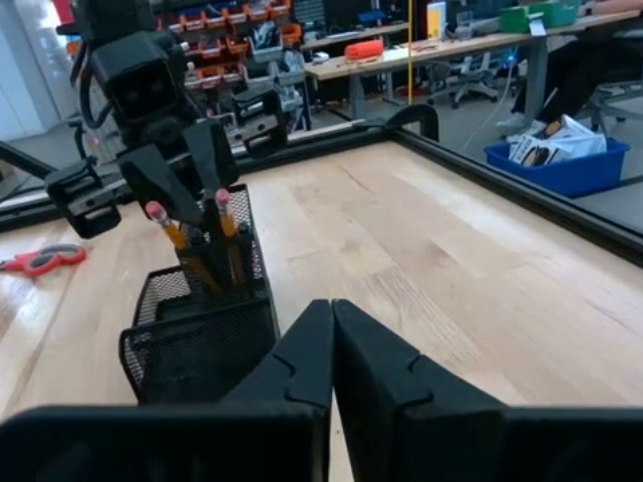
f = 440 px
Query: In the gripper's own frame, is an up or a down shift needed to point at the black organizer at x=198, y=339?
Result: Down
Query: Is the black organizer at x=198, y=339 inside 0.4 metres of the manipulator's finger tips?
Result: Yep
